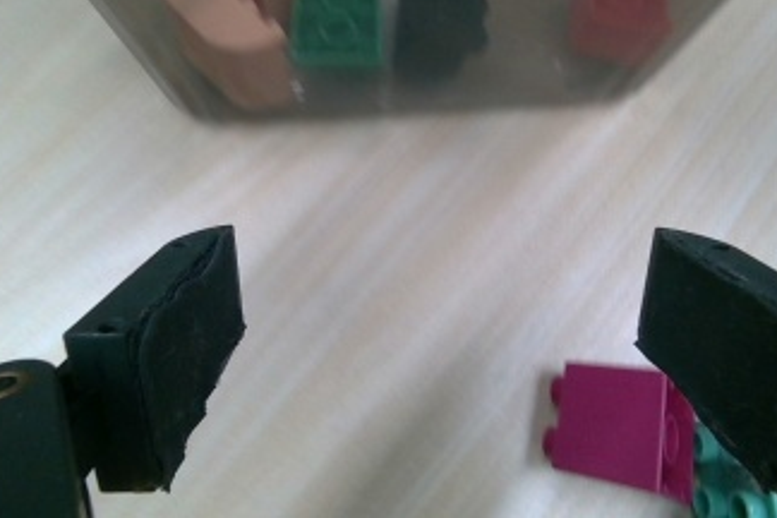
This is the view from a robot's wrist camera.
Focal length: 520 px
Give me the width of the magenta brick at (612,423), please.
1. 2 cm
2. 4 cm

2

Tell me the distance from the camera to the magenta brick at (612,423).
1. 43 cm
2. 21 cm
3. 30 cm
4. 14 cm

4

